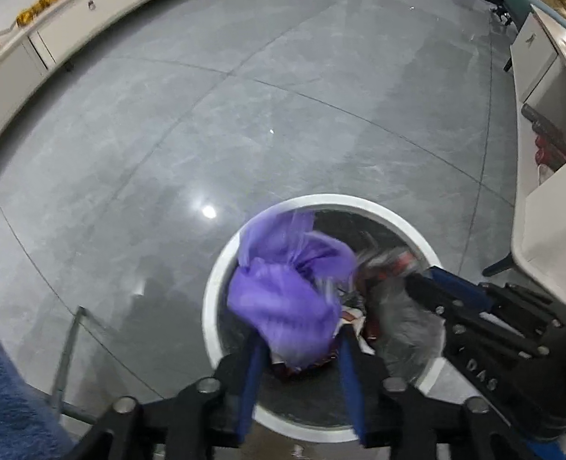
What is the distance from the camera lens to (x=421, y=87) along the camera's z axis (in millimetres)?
776

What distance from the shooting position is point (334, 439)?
0.195 m

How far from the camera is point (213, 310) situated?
256 mm

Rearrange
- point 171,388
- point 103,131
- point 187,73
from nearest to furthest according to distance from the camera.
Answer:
point 171,388 → point 103,131 → point 187,73

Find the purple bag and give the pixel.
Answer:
(287,298)

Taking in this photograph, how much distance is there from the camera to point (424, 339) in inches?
10.52

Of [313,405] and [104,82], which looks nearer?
[313,405]

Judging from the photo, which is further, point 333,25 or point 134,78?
point 333,25

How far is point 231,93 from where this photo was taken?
75.4 centimetres

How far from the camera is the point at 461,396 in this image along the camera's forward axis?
429 mm

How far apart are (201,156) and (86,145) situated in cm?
44.9

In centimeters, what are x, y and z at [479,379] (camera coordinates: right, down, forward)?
(9.1, 6.7, 9.4)

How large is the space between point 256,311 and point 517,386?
0.358ft

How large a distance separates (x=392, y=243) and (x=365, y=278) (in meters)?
0.082

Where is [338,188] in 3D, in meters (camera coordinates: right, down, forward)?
(0.122, -0.093, 0.616)

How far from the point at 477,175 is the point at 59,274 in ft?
3.744

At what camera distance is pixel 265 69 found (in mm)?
798

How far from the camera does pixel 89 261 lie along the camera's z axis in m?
0.567
